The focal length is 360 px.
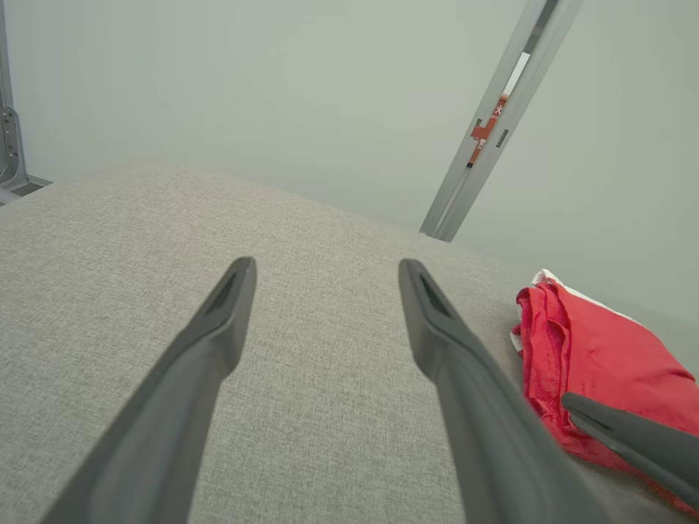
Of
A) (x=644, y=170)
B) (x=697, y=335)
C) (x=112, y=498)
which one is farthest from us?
(x=644, y=170)

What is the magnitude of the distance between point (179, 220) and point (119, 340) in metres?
0.154

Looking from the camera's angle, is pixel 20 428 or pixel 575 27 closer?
pixel 20 428

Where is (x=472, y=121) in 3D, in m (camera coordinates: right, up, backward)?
(0.237, 0.274, -0.704)

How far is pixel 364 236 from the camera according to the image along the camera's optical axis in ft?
1.402

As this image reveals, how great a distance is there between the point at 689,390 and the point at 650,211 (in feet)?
2.087

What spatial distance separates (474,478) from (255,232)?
0.322 m

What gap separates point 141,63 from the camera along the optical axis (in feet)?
2.170

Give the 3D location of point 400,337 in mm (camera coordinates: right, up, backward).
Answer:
(41, -60, -294)

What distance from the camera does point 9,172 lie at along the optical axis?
0.766m

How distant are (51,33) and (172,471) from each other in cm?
95.5

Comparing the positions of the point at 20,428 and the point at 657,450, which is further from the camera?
the point at 657,450

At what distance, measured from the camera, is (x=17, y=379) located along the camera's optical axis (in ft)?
0.574

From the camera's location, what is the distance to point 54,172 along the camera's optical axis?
788mm

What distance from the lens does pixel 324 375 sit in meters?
0.241

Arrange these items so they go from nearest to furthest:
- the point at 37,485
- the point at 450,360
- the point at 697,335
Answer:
the point at 450,360
the point at 37,485
the point at 697,335

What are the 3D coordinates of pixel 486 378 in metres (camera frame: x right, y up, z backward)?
(0.026, -0.022, -0.071)

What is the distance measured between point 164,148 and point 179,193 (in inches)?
18.32

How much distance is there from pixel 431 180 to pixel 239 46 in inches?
18.38

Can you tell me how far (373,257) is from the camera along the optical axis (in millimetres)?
388

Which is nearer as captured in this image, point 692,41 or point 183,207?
point 183,207

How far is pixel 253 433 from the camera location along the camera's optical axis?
198 mm

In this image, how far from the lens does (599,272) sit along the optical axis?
850 mm
